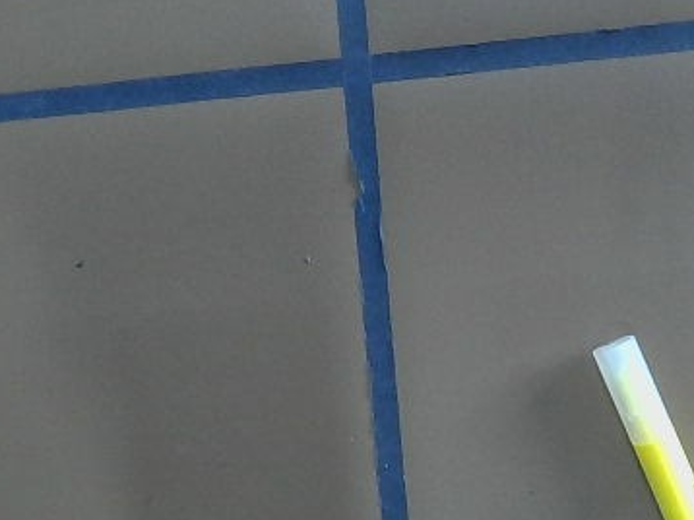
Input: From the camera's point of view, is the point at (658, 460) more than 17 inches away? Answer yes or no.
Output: no
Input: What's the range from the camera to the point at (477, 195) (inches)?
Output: around 12.6 inches
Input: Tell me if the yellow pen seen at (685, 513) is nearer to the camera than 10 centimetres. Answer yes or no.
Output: no
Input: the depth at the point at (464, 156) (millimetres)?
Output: around 320 millimetres
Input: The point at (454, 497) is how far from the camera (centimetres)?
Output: around 32.3 centimetres
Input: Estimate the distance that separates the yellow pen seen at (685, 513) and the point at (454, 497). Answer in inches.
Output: around 3.2 inches
